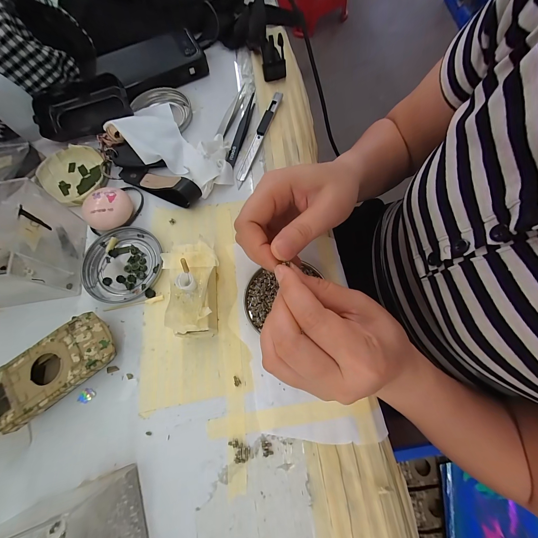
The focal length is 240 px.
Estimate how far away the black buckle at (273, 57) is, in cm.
30.9
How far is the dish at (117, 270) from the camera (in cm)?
25.1
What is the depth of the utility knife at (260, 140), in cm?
29.1
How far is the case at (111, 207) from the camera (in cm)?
26.1
